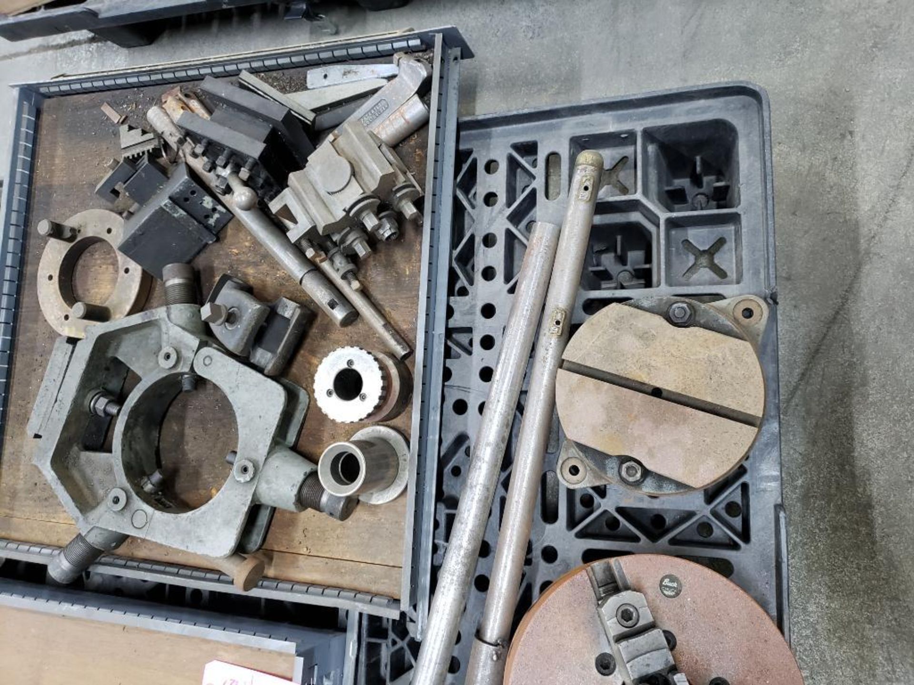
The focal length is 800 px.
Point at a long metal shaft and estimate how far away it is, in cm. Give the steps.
Pixel: (260, 226)
Opposite edges: (150, 109), (351, 322)
Size in pixels = sqrt((351 - 150)^2 + (322 - 109)^2) = 293 px
True size: about 36.7 cm
Depth = focal length * true size / size in pixels = 800 * 36.7 / 293 = 100.2 cm
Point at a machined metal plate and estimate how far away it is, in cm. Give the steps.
Pixel: (660, 395)
Opposite edges: (561, 422), (760, 365)
Size in pixels = sqrt((760 - 561)^2 + (422 - 365)^2) = 207 px
True size: about 20.9 cm
Depth = focal length * true size / size in pixels = 800 * 20.9 / 207 = 80.8 cm
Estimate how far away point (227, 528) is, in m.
0.95
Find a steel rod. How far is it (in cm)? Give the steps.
Pixel: (368, 312)
Opposite edges: (321, 261), (408, 356)
Size in pixels = sqrt((408 - 321)^2 + (356 - 261)^2) = 129 px
True size: about 15.8 cm
Depth = focal length * true size / size in pixels = 800 * 15.8 / 129 = 98.0 cm
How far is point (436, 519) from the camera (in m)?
0.98
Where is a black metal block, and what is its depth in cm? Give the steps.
Pixel: (173, 224)
Opposite edges: (132, 259), (208, 194)
Size in pixels = sqrt((208 - 132)^2 + (259 - 194)^2) = 100 px
True size: about 13.4 cm
Depth = focal length * true size / size in pixels = 800 * 13.4 / 100 = 107.2 cm
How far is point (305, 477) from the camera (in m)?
0.94
